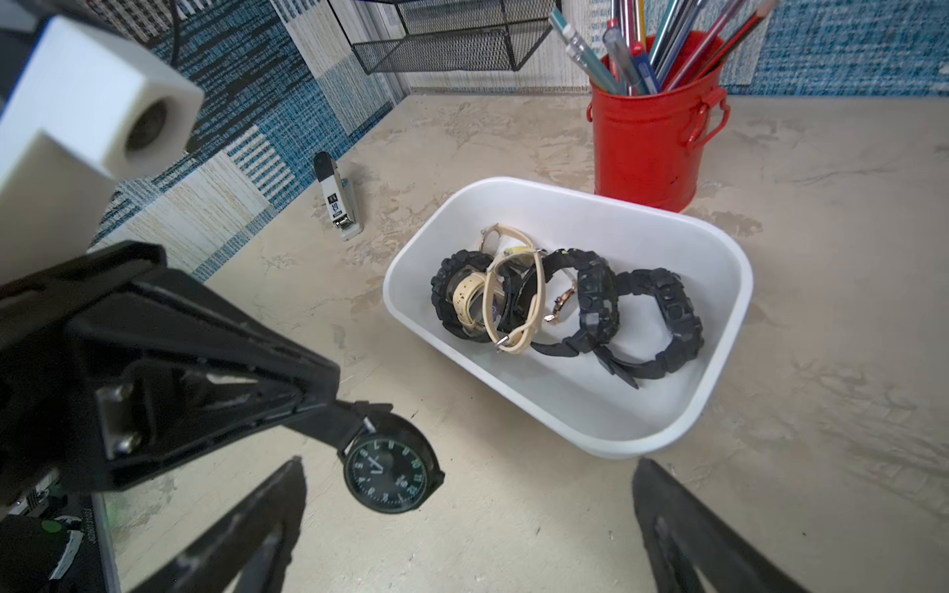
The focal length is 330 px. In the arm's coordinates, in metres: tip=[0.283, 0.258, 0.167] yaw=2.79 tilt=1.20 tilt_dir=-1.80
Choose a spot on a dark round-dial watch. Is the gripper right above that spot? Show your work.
Dark round-dial watch: pixel (393, 474)
Spot straight below the gripper: (546, 550)
Offset right in the picture ≈ -0.060 m
Offset up in the picture ≈ 0.023 m
Picture right, in the arm's axes = (cos(yaw), sin(yaw)) = (cos(2.79), sin(2.79)) = (-0.939, 0.344)
Picture up, in the arm's axes = (-sin(yaw), cos(yaw)) = (-0.344, -0.939)
Move = offset right × picture right + offset up × picture up = -0.060 × (-0.939, 0.344) + 0.023 × (-0.344, -0.939) = (0.048, -0.042) m
New position = tip + move = (0.283, 0.258) + (0.048, -0.042) = (0.331, 0.216) m
Length of the move = √(0.048² + (-0.042)²) = 0.064 m
Lined up (within 0.02 m)? 0.064 ≥ 0.02, so no
